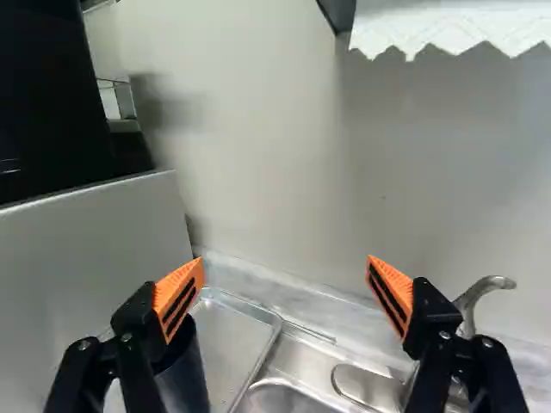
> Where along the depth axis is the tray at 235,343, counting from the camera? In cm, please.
~41.4cm
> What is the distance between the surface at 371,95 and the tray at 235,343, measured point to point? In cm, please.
~49.7cm
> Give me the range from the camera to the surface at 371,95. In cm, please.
~28.6cm
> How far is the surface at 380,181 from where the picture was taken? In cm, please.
~32.1cm
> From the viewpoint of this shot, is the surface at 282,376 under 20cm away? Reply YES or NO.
NO
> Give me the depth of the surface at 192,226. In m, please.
~0.549m
